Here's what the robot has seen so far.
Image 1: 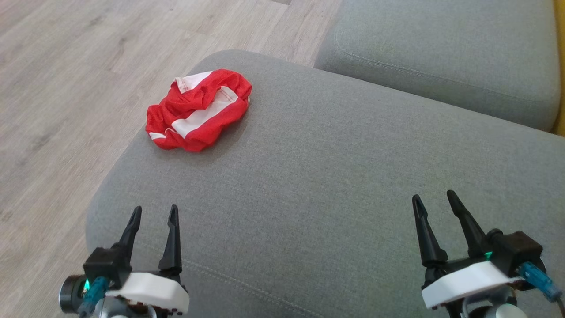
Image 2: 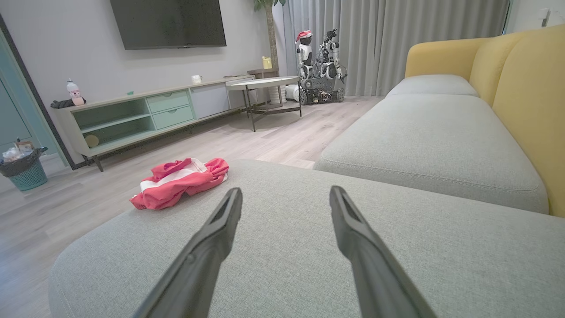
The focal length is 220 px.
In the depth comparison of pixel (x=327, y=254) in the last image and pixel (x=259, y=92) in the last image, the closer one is pixel (x=327, y=254) in the last image.
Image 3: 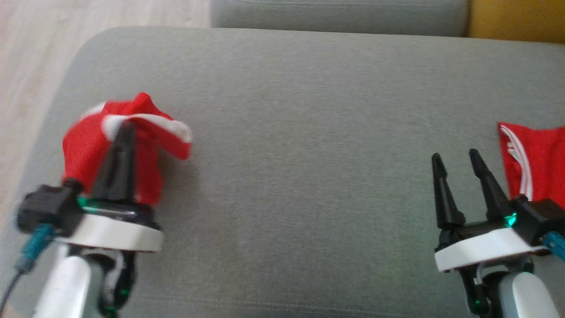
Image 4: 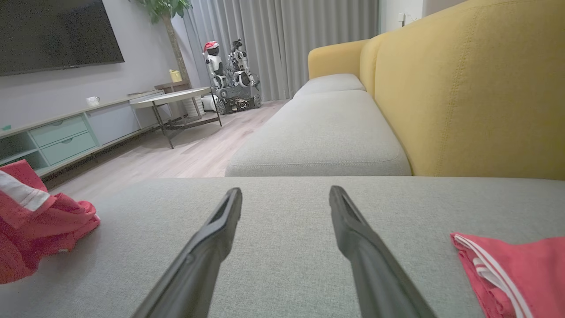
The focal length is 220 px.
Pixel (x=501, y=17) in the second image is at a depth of 2.32 m.
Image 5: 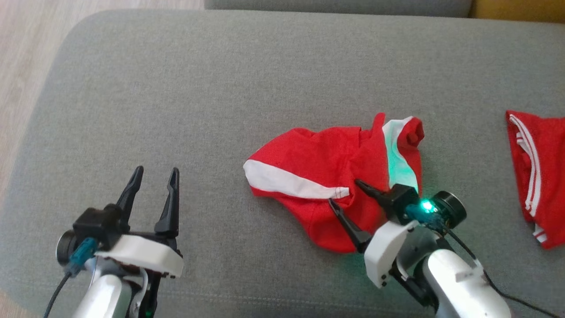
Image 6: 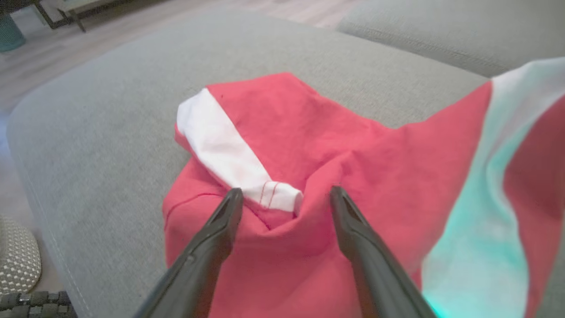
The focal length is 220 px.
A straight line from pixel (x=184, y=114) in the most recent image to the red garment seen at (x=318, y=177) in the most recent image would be 0.12 m long.
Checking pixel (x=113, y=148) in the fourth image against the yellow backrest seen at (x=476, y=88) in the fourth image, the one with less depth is the yellow backrest seen at (x=476, y=88) in the fourth image.
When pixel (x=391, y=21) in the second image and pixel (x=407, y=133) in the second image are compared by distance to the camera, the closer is pixel (x=407, y=133) in the second image.
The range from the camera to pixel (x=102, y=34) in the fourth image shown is 2.18 m.
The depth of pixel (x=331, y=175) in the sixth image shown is 0.11 m.
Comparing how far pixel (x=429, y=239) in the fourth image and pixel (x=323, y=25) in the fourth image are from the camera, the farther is pixel (x=323, y=25) in the fourth image.
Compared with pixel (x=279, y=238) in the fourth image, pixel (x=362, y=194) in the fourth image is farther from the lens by 0.07 m.
